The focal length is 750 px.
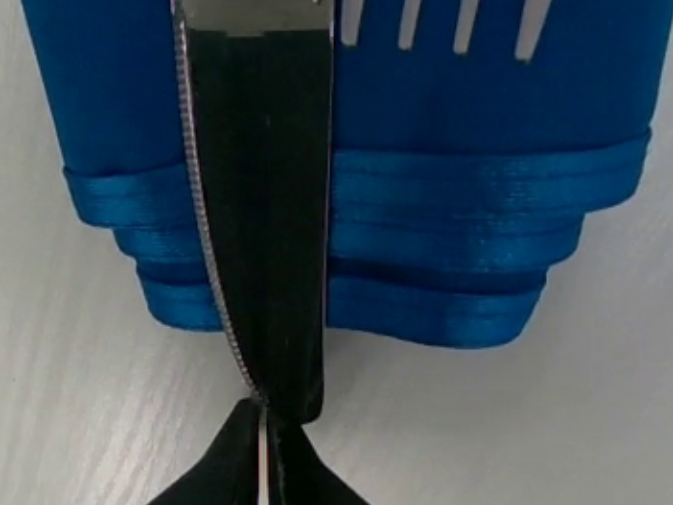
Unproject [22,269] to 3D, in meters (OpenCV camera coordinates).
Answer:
(-0.056, 0.003, 0.131)

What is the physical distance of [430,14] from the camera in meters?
0.09

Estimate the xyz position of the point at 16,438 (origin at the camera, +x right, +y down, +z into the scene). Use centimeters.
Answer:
(-6.7, 3.9, 15.0)

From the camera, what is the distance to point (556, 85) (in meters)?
0.09

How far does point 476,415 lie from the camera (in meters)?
0.14

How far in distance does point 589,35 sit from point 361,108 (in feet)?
0.09

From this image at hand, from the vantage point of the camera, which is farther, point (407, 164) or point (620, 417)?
point (620, 417)

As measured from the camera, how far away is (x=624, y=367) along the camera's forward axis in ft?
0.45

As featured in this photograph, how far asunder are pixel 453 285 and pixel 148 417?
0.07 m

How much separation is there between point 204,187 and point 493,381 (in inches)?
2.79

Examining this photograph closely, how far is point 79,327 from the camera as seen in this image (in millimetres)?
136

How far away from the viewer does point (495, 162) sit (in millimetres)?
97

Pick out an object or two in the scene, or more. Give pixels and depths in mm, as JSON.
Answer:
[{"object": "case", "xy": [463, 221], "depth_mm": 101}, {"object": "silver knife", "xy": [254, 98], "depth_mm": 92}]

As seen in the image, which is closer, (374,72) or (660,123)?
(374,72)

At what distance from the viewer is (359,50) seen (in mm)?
92

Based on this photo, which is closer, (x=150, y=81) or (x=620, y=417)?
(x=150, y=81)

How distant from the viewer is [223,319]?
0.358ft

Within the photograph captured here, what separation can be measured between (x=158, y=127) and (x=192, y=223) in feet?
0.05
